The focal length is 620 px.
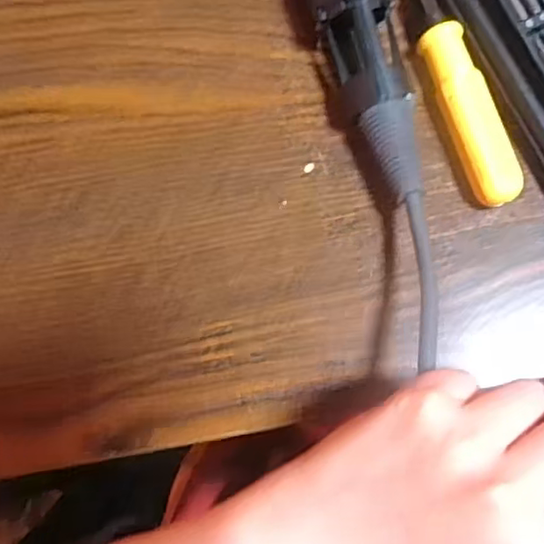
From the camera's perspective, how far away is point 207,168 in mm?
292

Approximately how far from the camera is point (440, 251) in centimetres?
27.6

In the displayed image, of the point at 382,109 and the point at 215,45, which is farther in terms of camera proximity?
the point at 215,45

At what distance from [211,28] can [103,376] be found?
17.0 cm

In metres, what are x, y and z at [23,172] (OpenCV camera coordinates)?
(-0.114, -0.045, 0.295)

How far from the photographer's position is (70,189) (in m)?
0.292

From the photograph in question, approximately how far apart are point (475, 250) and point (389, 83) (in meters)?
0.081

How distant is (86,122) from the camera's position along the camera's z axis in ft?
0.981

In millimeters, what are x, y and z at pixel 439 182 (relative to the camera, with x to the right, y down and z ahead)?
(76, -40, 283)

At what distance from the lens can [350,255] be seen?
0.280 meters

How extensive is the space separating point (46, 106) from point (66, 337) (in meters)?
0.110

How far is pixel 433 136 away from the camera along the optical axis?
0.288 m

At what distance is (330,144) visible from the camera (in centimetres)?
28.9

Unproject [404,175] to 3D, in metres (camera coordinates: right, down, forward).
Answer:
(0.055, -0.040, 0.260)

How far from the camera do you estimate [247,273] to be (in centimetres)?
28.1

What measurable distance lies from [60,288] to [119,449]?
0.077 meters

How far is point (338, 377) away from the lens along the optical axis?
10.55 inches

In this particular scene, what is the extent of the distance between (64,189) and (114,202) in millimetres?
24

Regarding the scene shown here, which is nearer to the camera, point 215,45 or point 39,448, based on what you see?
point 39,448

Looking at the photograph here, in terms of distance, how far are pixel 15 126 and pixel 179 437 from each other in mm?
164
